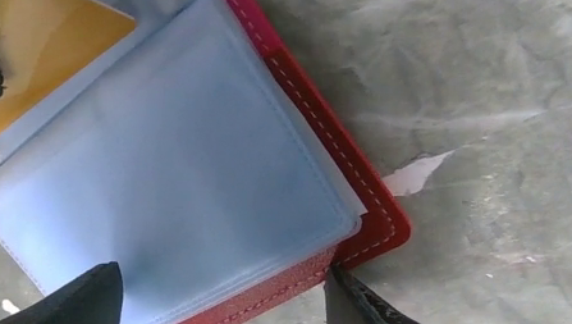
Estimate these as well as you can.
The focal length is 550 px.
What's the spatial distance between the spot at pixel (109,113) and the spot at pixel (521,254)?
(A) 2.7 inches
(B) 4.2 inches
(B) 4.2 inches

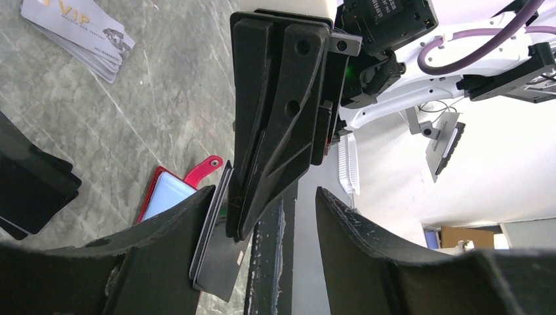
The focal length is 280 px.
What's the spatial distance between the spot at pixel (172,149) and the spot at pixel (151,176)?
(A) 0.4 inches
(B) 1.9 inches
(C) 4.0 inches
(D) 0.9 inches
(B) 1.9 inches

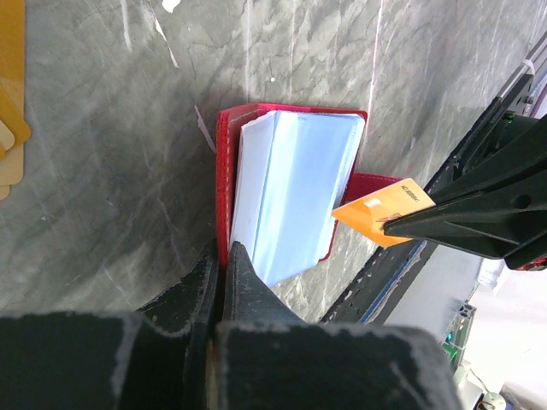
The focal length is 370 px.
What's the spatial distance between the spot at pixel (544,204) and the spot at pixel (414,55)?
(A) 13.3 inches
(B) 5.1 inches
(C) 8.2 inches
(B) 5.1 inches

